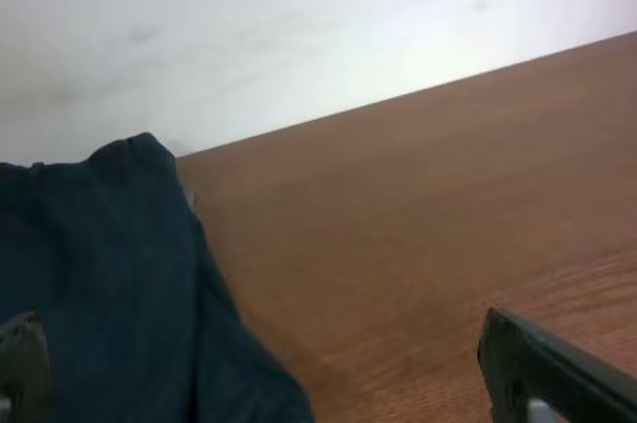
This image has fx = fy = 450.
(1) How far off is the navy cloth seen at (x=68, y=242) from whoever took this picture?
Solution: roughly 37.3 cm
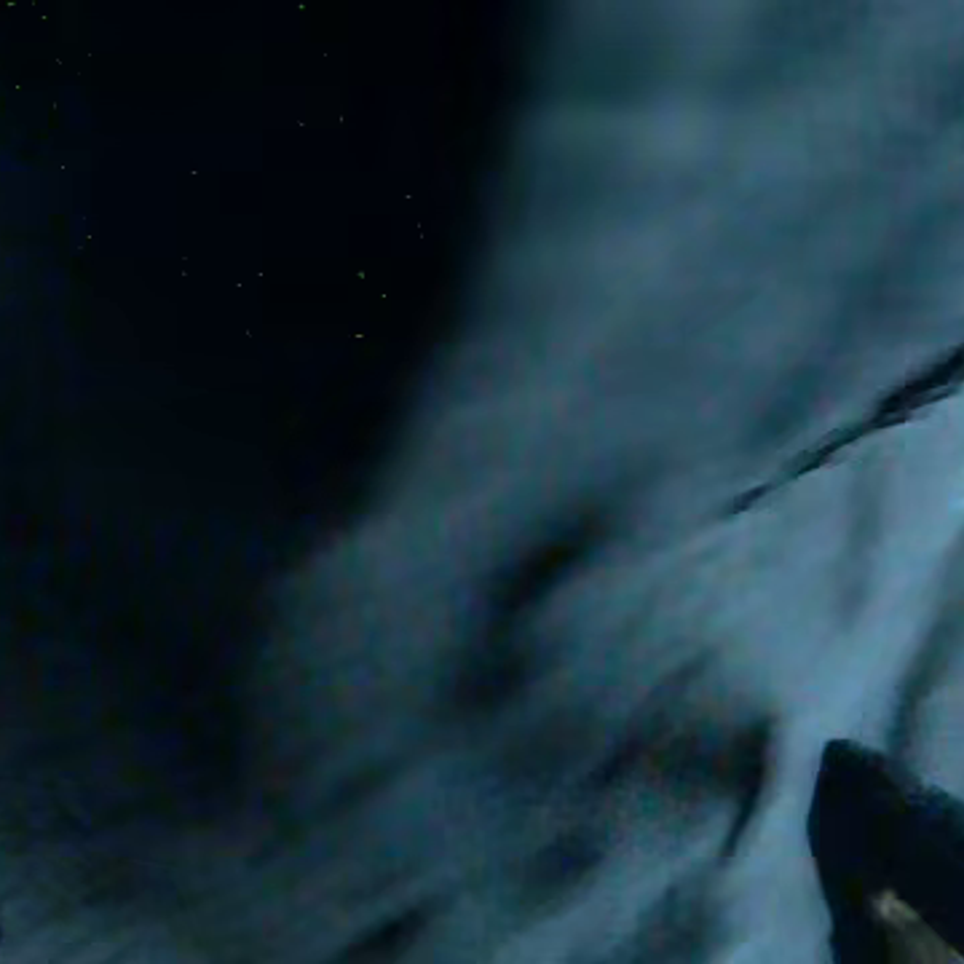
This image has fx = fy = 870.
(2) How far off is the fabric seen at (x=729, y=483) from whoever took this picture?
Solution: roughly 14.6 cm
